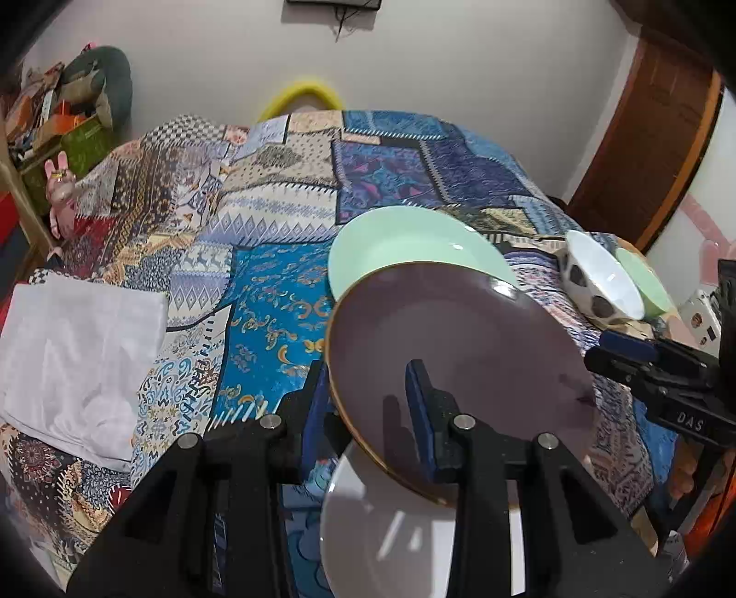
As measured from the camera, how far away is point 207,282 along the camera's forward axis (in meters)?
0.315

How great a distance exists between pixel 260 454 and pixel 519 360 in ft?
0.588

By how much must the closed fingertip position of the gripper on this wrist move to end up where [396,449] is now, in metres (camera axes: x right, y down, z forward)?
(0.013, 0.036, -0.012)

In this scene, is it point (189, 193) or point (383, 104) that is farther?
point (383, 104)

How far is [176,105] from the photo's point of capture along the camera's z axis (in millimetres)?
868

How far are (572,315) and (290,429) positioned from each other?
28.8 cm

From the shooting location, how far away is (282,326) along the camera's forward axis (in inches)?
8.12

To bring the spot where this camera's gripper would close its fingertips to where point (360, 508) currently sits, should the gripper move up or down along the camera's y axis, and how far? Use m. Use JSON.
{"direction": "down", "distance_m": 0.074}

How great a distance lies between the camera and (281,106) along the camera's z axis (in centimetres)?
105.7

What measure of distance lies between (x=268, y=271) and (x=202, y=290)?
0.102 m

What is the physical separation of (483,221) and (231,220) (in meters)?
0.359

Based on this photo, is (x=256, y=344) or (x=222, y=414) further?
(x=256, y=344)

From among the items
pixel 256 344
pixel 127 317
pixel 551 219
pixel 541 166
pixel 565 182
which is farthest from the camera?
pixel 565 182

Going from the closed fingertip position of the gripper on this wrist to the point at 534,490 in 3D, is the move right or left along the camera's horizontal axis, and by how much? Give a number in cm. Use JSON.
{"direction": "right", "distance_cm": 4.4}

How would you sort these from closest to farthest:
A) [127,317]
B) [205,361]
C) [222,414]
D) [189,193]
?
[222,414], [205,361], [127,317], [189,193]

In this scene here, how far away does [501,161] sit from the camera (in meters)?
0.597

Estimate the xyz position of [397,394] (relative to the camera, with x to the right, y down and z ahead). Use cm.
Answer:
(1.5, 5.2, 14.5)

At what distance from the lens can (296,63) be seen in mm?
920

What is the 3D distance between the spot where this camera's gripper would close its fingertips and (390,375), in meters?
0.027

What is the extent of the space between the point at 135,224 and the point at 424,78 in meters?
1.393

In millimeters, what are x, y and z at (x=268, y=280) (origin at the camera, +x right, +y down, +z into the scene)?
(-100, -17, 270)

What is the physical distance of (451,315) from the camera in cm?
19.5

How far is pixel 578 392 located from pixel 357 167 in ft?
1.675

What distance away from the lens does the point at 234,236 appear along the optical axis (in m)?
0.347

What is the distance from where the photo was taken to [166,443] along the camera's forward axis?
6.52 inches

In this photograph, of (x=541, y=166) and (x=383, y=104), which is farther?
(x=541, y=166)

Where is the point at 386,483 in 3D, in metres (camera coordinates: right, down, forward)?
(0.010, 0.101, 0.129)
